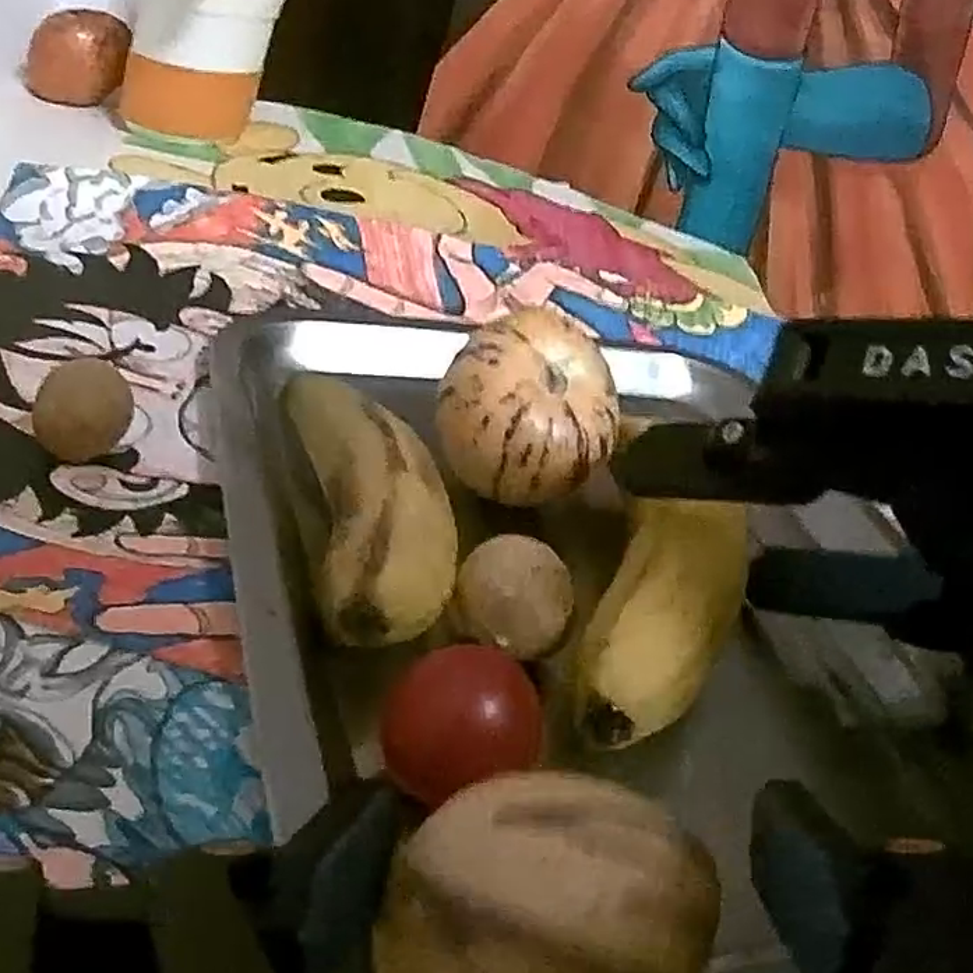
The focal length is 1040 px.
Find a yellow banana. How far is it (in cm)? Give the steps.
Position in the image: (666, 610)
Opposite edges: (601, 596), (718, 652)
Size in pixels = sqrt((718 - 601)^2 + (652 - 596)^2) = 130 px
Real size ≈ 2.8 cm
Distance from the camera = focal length * real size / size in pixels = 1040 * 2.8 / 130 = 22.4 cm
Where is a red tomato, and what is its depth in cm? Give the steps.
Position in the image: (461, 722)
Opposite edges: (382, 753), (533, 686)
Size in pixels = sqrt((533 - 382)^2 + (753 - 686)^2) = 165 px
Real size ≈ 3.1 cm
Distance from the camera = focal length * real size / size in pixels = 1040 * 3.1 / 165 = 19.5 cm
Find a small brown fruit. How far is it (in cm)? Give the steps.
Position in the image: (513, 593)
Opposite edges: (459, 572), (573, 617)
Size in pixels = sqrt((573 - 459)^2 + (617 - 572)^2) = 123 px
Real size ≈ 2.7 cm
Distance from the camera = focal length * real size / size in pixels = 1040 * 2.7 / 123 = 22.8 cm
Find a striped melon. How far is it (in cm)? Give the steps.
Position in the image: (526, 408)
Opposite edges: (499, 315), (553, 503)
Size in pixels = sqrt((553 - 499)^2 + (503 - 315)^2) = 196 px
Real size ≈ 5.3 cm
Distance from the camera = focal length * real size / size in pixels = 1040 * 5.3 / 196 = 28.1 cm
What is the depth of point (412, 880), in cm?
13.3
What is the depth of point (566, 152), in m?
0.820
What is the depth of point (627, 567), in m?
0.237
